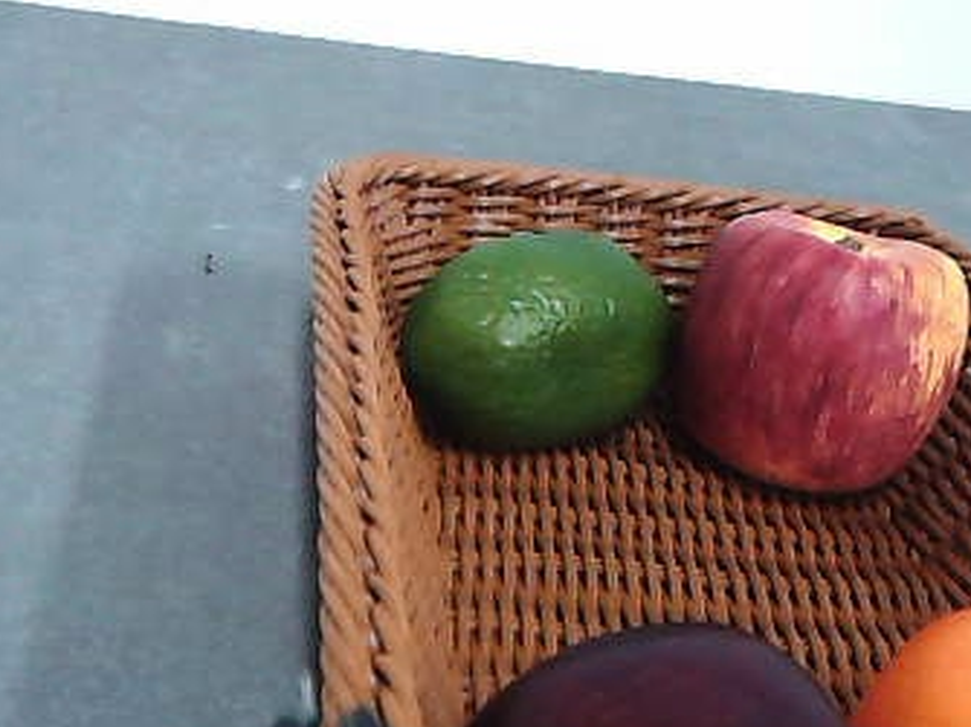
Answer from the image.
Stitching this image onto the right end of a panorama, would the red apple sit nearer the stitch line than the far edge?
No.
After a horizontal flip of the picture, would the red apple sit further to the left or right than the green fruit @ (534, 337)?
Left.
